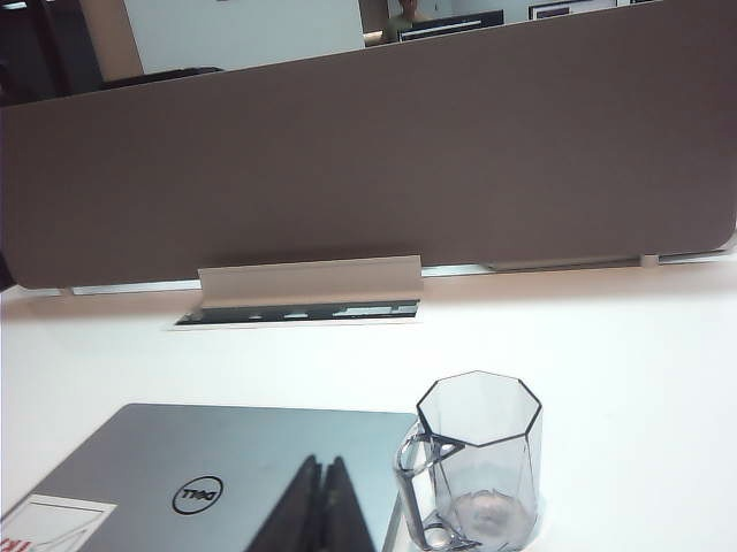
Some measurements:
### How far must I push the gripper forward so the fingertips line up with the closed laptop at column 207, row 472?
0.226 metres

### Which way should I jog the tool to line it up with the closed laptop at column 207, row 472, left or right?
left

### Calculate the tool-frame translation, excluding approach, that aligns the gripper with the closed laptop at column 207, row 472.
left by 0.137 metres, down by 0.293 metres

